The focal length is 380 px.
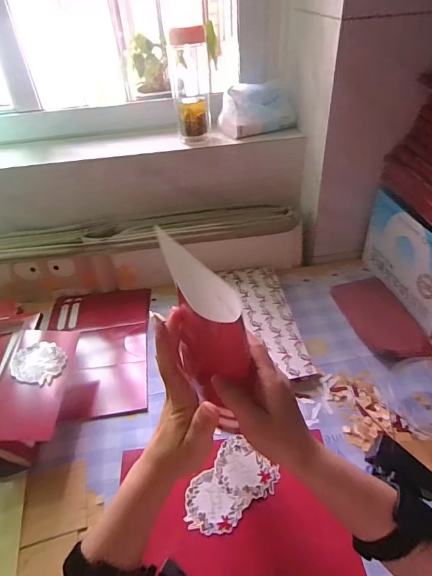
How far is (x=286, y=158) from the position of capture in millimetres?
932

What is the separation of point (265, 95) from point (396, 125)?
9.67 inches

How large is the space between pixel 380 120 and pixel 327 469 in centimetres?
54.0

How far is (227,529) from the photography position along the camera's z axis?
0.42 metres

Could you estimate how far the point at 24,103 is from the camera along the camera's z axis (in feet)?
2.69

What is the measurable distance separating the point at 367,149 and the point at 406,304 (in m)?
0.27

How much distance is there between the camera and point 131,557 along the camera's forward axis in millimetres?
324

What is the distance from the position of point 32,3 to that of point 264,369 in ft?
3.37

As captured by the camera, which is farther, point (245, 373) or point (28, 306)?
point (28, 306)

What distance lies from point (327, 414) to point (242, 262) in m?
0.34

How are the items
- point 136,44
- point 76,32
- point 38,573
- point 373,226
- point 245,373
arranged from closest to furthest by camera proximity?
1. point 245,373
2. point 38,573
3. point 373,226
4. point 136,44
5. point 76,32

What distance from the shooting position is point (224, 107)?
73.6 cm

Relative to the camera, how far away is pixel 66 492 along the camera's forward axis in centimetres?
46.7

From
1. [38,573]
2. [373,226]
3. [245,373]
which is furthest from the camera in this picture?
[373,226]

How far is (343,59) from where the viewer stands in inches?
22.16

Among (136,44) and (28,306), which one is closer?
(28,306)

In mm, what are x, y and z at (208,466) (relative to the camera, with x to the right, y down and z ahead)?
(-9, 222, 476)

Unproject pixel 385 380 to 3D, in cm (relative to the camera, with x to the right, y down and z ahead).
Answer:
(24.7, 13.5, 55.8)

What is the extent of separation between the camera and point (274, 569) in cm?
38.9

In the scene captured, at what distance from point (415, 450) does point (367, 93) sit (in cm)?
51.5

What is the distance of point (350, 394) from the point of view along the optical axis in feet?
1.78

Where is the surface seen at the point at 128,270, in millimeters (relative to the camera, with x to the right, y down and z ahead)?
(-165, -34, 726)
